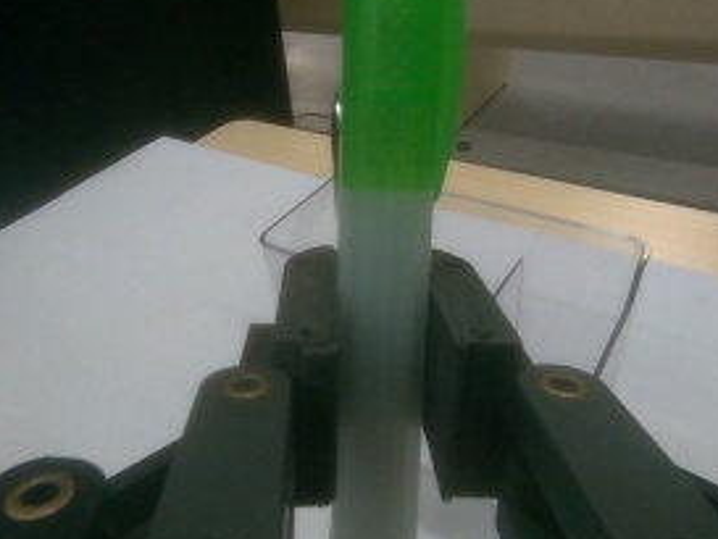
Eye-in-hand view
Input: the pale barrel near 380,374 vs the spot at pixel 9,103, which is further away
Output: The spot at pixel 9,103.
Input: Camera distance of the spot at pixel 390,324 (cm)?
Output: Looks like 8.4 centimeters.
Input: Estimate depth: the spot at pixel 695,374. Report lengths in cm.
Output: The camera is 27.8 centimeters from the spot at pixel 695,374.
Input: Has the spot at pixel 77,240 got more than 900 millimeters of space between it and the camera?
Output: No.
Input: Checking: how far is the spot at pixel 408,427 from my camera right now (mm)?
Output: 89 millimeters or so.
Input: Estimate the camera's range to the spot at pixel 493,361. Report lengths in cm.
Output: I'd say 7.5 centimeters.
